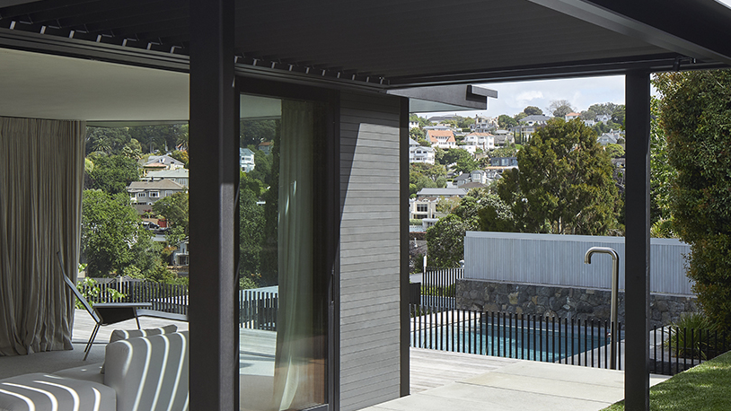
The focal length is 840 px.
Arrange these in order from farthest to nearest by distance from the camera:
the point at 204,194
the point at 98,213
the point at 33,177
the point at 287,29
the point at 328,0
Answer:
the point at 98,213 > the point at 33,177 > the point at 287,29 > the point at 328,0 > the point at 204,194

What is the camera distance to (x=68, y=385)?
6.04 m

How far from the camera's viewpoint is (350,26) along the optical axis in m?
4.86

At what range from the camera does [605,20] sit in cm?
439

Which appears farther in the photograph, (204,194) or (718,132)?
(718,132)

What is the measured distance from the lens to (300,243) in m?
6.74

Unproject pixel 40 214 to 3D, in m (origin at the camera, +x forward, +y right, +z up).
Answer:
(10.15, -3.97, -0.10)

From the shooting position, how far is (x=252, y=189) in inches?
248

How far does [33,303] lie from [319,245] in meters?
4.81

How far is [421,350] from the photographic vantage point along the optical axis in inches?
431

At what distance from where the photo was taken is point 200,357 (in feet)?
9.77

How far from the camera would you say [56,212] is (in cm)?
1033

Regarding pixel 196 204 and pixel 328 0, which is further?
pixel 328 0

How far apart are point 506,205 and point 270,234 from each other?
1086 inches

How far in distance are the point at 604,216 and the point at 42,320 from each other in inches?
948

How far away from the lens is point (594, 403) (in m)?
7.43

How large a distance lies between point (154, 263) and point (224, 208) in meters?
30.3

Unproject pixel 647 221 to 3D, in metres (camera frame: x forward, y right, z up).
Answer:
(6.08, 2.00, -0.11)

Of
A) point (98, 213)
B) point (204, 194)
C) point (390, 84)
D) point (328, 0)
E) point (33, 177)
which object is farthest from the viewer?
point (98, 213)

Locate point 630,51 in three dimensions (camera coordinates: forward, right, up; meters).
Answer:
(5.78, 1.78, 1.03)

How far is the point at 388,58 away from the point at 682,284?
41.3ft

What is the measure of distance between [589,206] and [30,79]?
26345 mm

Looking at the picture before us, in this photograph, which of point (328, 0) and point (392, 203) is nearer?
point (328, 0)
